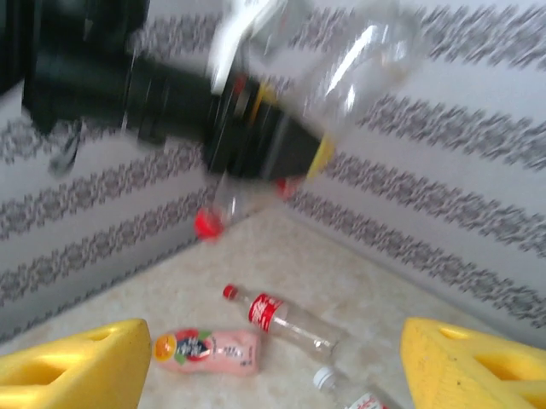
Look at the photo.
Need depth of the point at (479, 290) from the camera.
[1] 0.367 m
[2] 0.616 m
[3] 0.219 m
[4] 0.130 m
[2]

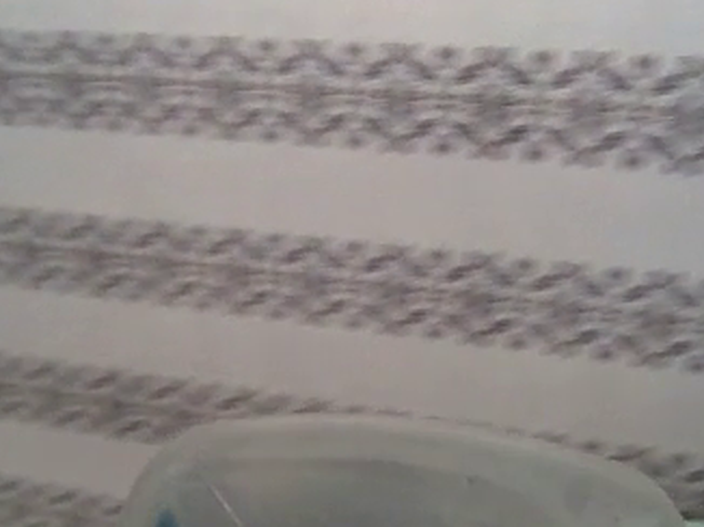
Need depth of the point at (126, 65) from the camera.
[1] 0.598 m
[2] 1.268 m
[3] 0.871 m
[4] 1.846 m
[1]

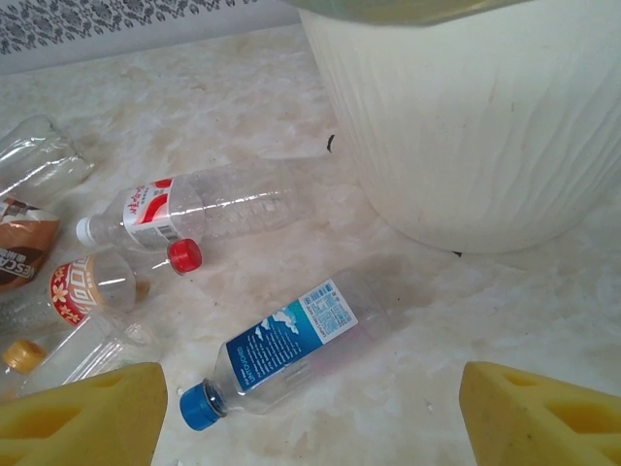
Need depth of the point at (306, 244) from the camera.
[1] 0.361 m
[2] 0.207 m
[1]

